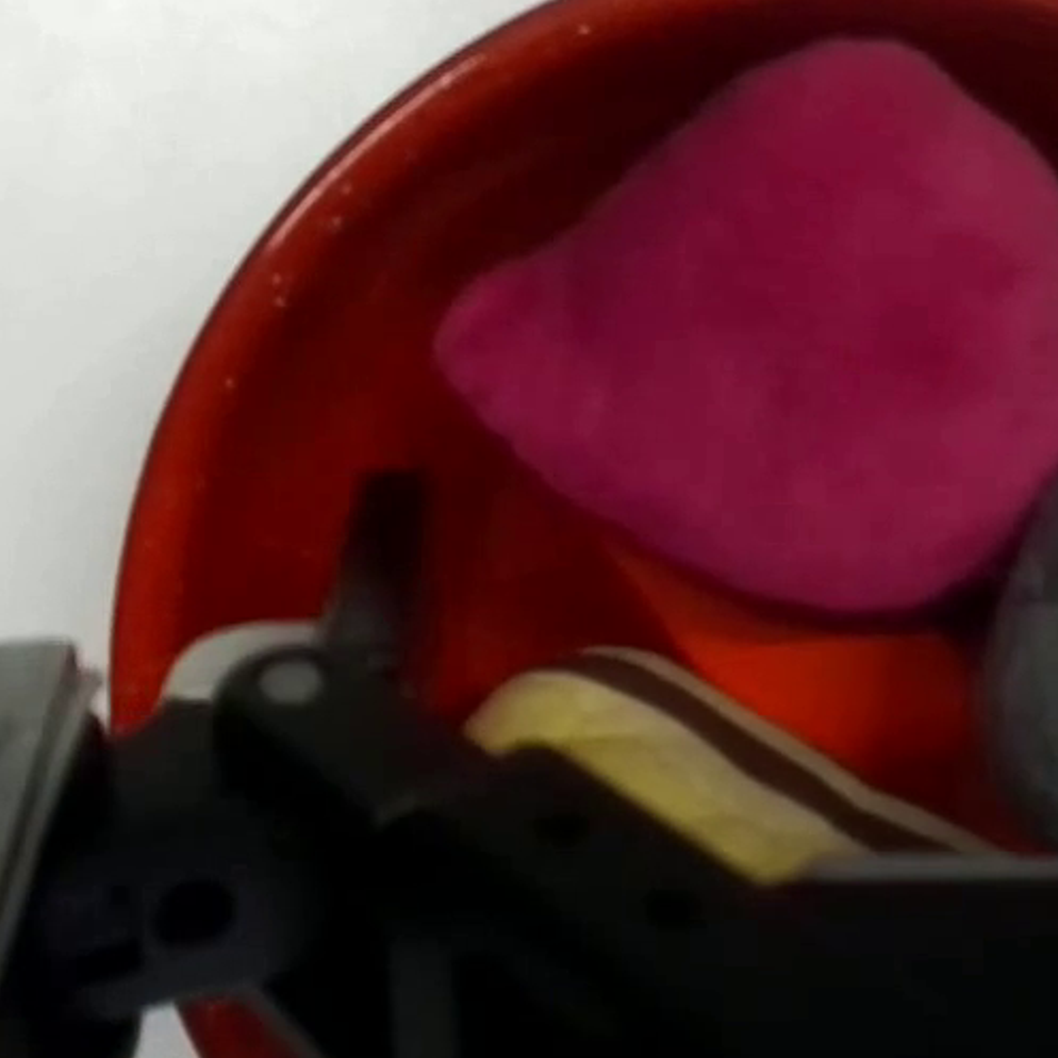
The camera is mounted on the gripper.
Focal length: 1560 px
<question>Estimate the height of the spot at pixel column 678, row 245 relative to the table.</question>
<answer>Its height is 5.5 cm.</answer>
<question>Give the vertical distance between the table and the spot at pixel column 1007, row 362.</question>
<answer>Its height is 6.2 cm.</answer>
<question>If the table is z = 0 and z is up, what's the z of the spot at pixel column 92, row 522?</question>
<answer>It's 0.0 cm up.</answer>
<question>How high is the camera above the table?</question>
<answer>The camera is at 21.7 cm.</answer>
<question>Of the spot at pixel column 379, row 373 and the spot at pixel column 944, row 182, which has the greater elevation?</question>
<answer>It's the spot at pixel column 944, row 182.</answer>
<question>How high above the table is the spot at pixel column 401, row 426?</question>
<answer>Its height is 3.0 cm.</answer>
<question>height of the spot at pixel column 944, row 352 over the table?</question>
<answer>Its height is 6.2 cm.</answer>
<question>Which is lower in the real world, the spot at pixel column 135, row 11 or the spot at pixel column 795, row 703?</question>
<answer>It's the spot at pixel column 135, row 11.</answer>
